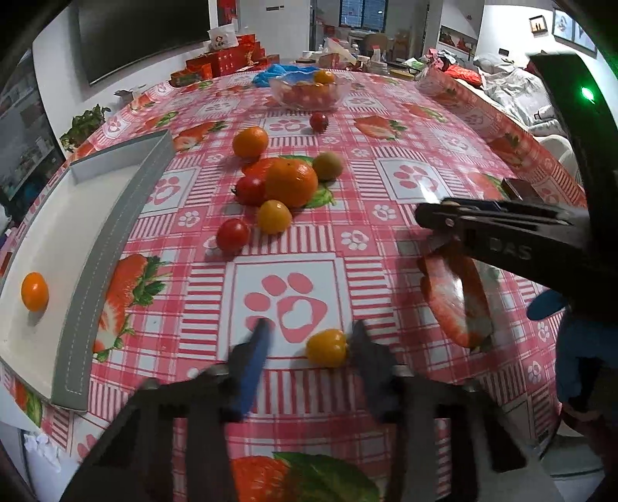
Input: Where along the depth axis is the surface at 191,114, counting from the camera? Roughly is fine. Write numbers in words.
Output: Thirty-two centimetres.
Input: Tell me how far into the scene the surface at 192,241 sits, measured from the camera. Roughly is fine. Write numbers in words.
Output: Sixteen centimetres.
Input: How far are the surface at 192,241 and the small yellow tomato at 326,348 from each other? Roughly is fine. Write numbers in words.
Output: Twelve centimetres.
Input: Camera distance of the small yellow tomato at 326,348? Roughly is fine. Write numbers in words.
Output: Eleven centimetres.
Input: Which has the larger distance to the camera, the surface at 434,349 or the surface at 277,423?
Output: The surface at 434,349.
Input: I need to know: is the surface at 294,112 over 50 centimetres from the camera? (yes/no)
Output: No.
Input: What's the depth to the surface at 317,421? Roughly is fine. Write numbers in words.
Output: Ten centimetres.
